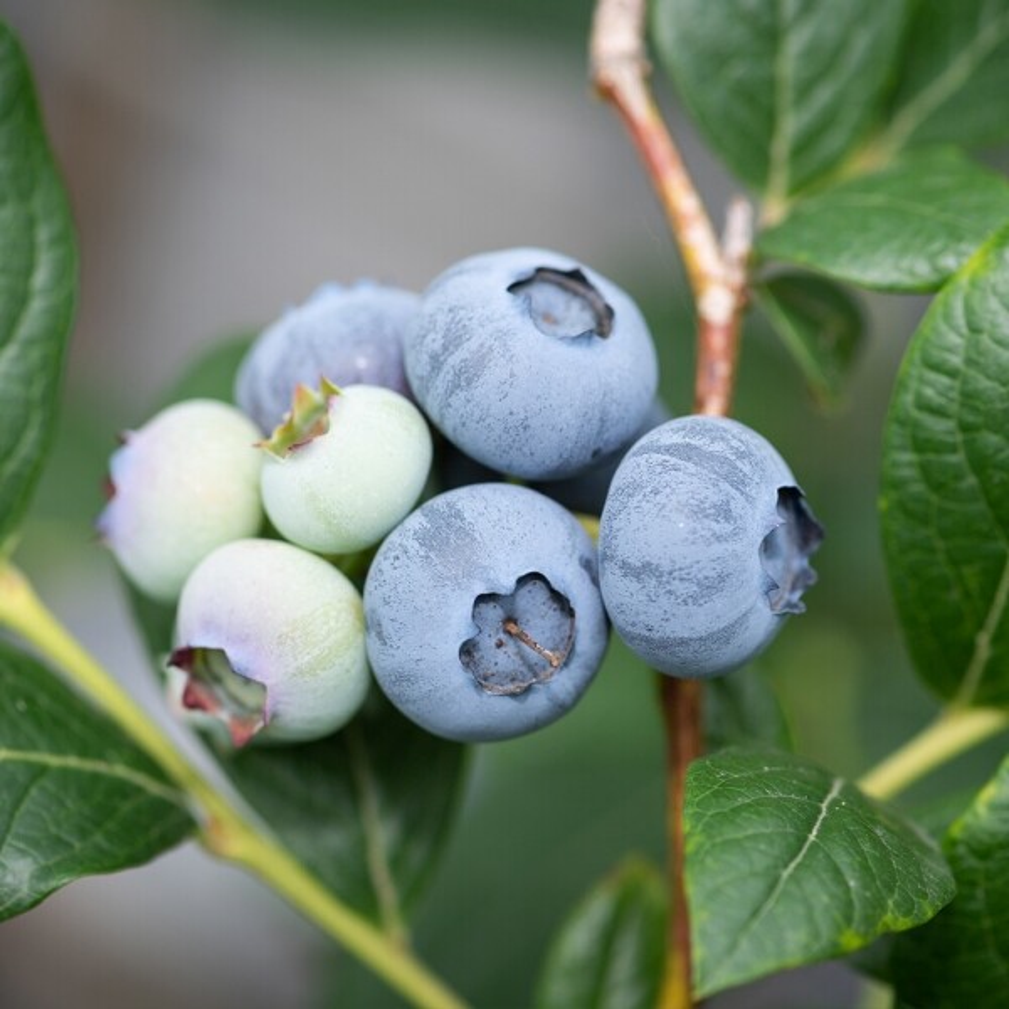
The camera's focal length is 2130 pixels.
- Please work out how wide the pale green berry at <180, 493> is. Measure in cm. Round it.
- 1 cm
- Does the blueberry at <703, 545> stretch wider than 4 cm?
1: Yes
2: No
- 2
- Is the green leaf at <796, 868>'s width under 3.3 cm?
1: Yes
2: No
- 1
